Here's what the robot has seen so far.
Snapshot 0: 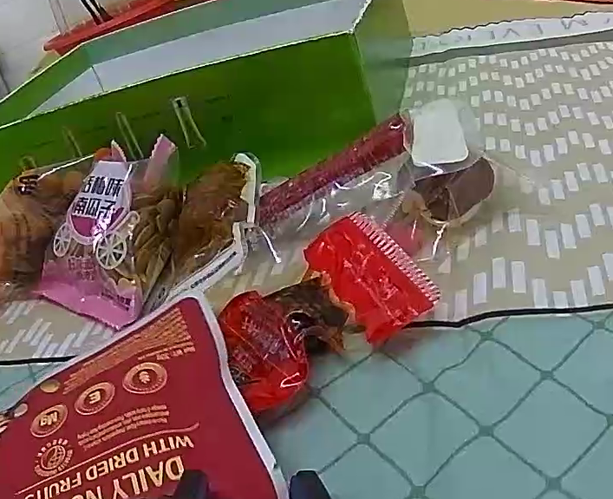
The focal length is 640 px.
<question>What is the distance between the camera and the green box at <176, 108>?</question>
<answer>0.319 m</answer>
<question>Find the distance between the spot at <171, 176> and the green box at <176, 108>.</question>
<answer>0.057 m</answer>
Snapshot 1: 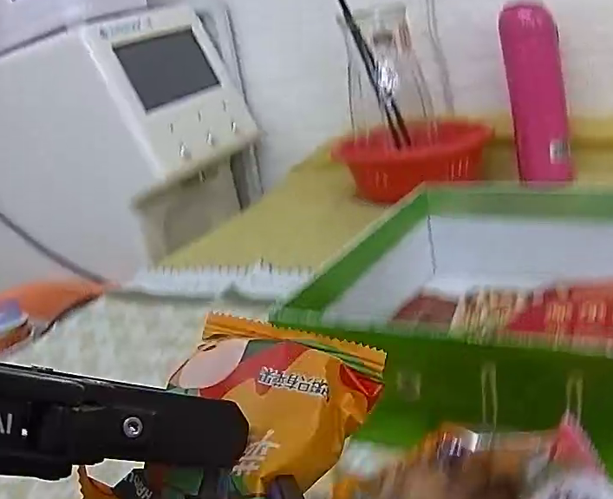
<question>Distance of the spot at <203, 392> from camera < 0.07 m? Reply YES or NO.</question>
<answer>NO</answer>
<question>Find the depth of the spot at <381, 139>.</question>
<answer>0.712 m</answer>
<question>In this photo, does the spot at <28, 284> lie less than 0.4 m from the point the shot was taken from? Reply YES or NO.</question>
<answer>NO</answer>
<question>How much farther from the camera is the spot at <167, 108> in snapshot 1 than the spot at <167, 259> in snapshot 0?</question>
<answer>0.503 m</answer>
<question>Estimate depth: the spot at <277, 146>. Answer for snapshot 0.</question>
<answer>0.322 m</answer>
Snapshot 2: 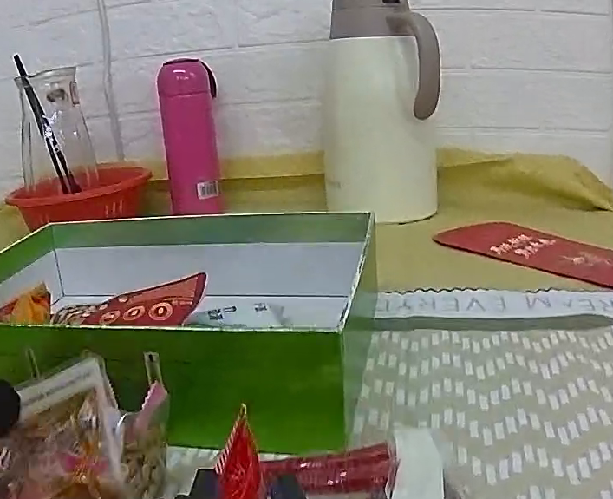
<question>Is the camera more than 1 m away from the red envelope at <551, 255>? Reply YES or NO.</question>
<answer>NO</answer>
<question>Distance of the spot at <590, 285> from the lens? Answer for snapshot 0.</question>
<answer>0.205 m</answer>
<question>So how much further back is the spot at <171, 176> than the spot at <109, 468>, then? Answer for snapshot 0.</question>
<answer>0.120 m</answer>
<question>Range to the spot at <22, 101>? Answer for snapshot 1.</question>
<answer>0.793 m</answer>
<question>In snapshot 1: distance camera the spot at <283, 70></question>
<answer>0.883 m</answer>
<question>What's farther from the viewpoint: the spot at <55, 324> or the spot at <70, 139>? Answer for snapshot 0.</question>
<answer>The spot at <70, 139></answer>
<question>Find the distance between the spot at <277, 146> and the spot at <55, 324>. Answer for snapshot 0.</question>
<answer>0.138 m</answer>
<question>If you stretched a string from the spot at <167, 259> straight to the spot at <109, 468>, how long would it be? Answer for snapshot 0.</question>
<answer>0.128 m</answer>
